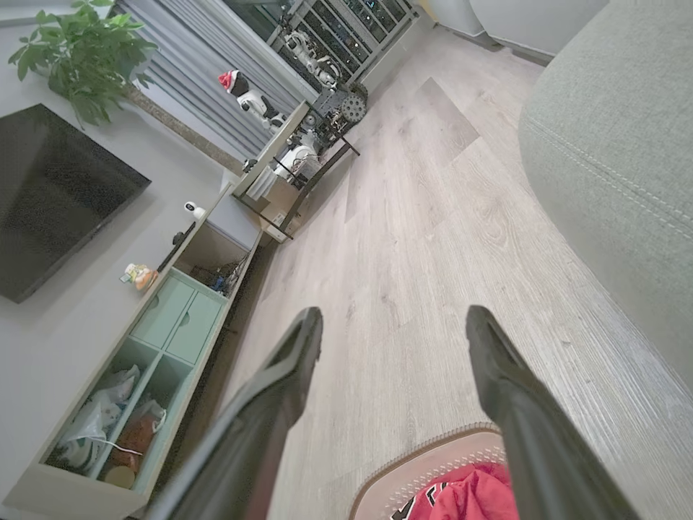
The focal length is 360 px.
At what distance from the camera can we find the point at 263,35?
3.618 metres

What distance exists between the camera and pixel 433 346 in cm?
81.0

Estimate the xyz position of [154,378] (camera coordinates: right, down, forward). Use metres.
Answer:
(-0.849, 0.533, 1.726)

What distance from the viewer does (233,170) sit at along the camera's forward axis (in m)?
3.114

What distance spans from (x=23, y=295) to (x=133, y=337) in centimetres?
63.7

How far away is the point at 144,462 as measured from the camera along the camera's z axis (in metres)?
1.477

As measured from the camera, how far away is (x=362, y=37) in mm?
3589

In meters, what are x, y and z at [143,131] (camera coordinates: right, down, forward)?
(-1.616, -1.034, 3.098)

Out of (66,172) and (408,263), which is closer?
(408,263)

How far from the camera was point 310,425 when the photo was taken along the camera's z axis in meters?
1.032

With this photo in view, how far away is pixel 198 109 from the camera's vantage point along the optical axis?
12.275ft

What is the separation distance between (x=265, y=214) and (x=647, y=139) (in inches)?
93.68

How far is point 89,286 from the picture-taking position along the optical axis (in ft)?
6.680

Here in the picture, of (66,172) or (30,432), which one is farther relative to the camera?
(66,172)

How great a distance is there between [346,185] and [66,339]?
1.587m

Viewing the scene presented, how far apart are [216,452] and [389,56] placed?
403.9 cm

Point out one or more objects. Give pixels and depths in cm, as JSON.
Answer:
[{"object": "dark screen", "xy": [15, 195], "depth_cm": 207.8}, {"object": "potted plant", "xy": [87, 57], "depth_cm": 307.2}, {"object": "low TV cabinet", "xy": [161, 347], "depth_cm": 165.1}]
